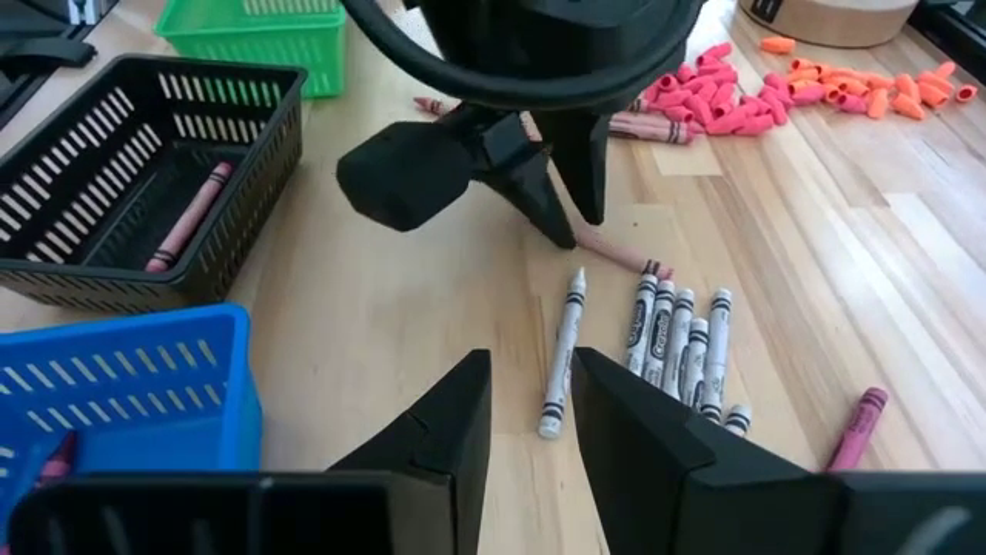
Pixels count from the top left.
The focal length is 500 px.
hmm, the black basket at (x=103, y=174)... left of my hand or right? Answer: Left
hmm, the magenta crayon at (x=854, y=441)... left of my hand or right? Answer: Right
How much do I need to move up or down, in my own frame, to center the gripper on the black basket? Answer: Up by 1.5 centimeters
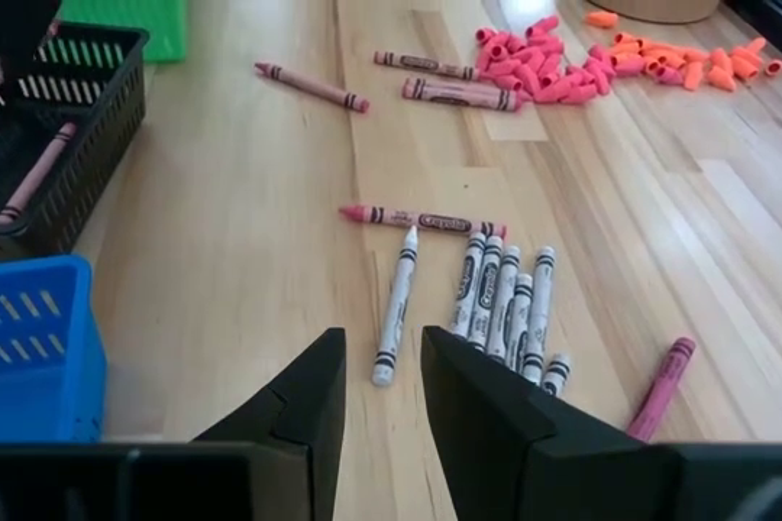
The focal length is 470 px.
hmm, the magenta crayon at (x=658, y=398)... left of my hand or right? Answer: Right
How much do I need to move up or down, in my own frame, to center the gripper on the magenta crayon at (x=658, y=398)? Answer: Down by 7.2 centimeters
